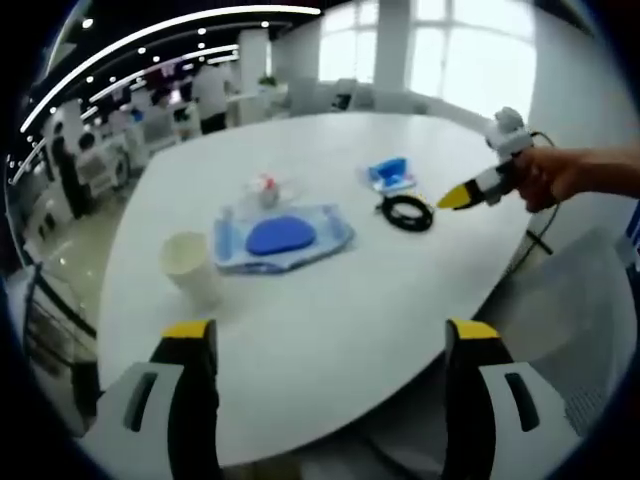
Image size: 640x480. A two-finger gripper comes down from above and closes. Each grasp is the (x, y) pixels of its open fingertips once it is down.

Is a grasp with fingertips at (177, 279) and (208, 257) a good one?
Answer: No

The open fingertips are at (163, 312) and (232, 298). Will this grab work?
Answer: No

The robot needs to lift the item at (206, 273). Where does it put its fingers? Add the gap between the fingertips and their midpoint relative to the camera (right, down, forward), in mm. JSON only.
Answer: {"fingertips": [[166, 287], [220, 249]], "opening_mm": 88, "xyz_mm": [-165, 41, 219]}

